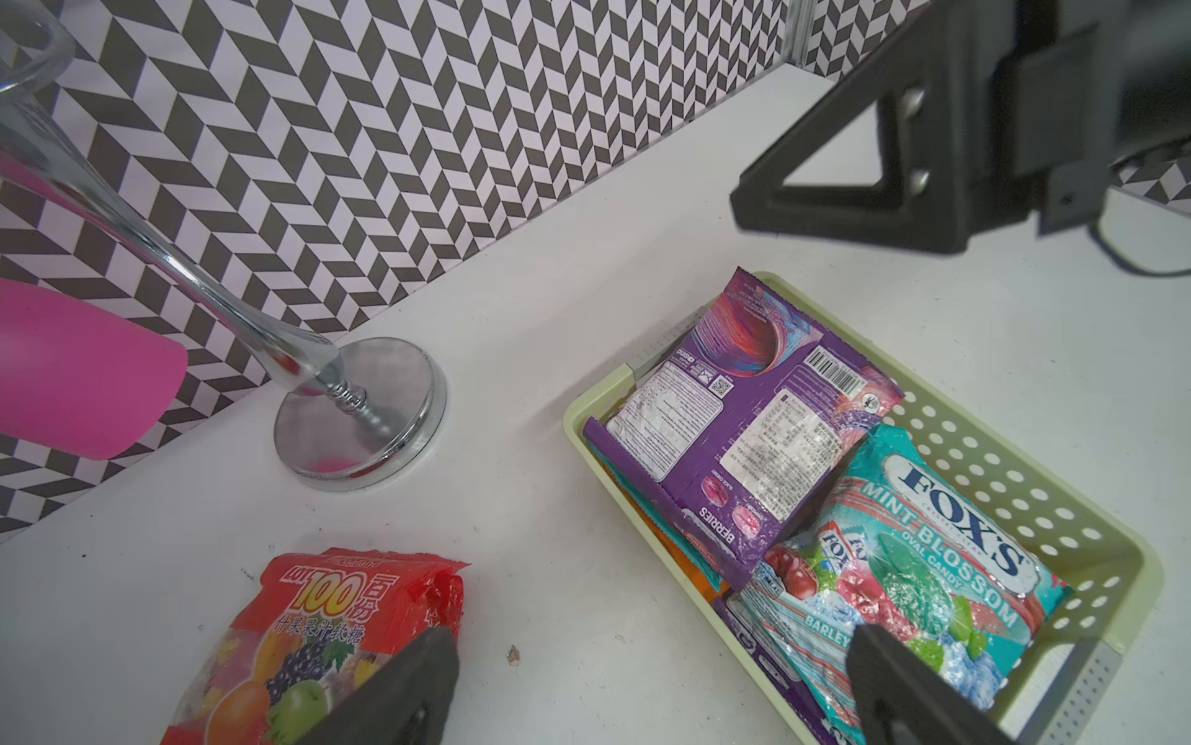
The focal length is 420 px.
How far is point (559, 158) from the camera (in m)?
0.553
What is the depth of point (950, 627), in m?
0.224
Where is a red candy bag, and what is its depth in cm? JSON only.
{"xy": [341, 606], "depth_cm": 28.4}
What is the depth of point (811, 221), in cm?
15.7
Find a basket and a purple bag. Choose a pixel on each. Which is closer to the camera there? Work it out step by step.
Basket: pixel (1093, 552), depth ≈ 24.4 cm
Purple bag: pixel (729, 433), depth ≈ 28.1 cm
Compare the depths: 24.4 < 28.1
Closer to the camera: basket
